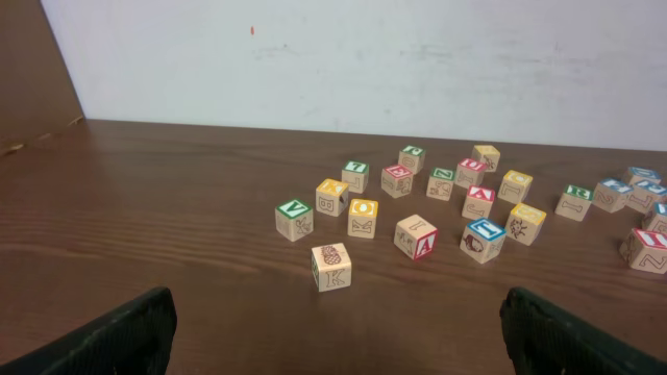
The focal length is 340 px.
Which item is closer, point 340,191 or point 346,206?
point 340,191

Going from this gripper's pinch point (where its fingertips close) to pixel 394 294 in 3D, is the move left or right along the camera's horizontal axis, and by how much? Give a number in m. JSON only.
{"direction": "right", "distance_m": 0.054}

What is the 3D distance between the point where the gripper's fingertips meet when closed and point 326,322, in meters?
0.201

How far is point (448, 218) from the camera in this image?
407 mm

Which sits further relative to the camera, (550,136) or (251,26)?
(550,136)

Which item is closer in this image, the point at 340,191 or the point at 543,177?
the point at 340,191

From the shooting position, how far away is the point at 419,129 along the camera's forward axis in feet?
1.999

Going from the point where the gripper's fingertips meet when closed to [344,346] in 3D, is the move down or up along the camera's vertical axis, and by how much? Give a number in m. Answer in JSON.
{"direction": "down", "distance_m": 0.090}

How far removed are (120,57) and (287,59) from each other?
29.8 cm

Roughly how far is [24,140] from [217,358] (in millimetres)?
557

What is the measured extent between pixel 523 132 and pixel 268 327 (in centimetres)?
54.4

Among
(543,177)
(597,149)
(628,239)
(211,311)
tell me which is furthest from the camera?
(597,149)

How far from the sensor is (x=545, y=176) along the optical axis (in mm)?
498

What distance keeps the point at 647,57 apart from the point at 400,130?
0.389 m

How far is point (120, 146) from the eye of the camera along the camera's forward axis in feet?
1.822

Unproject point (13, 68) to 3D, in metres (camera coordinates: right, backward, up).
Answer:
(-0.505, -0.525, 0.188)

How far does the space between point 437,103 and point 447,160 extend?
4.47 inches

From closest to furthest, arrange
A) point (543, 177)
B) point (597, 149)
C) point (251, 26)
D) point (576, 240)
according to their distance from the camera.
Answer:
1. point (576, 240)
2. point (543, 177)
3. point (251, 26)
4. point (597, 149)

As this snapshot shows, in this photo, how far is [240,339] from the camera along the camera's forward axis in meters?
0.266

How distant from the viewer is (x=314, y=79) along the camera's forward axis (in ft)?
1.901

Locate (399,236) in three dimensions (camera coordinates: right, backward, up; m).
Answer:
(0.065, -0.349, -0.050)

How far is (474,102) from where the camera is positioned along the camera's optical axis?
57.5 cm

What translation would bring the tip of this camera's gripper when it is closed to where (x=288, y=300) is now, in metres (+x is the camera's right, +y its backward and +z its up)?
(-0.041, -0.203, -0.065)

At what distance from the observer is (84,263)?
33.0cm

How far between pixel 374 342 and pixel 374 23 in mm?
459

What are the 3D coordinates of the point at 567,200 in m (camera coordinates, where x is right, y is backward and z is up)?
(0.279, -0.405, -0.015)

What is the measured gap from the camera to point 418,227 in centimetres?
34.1
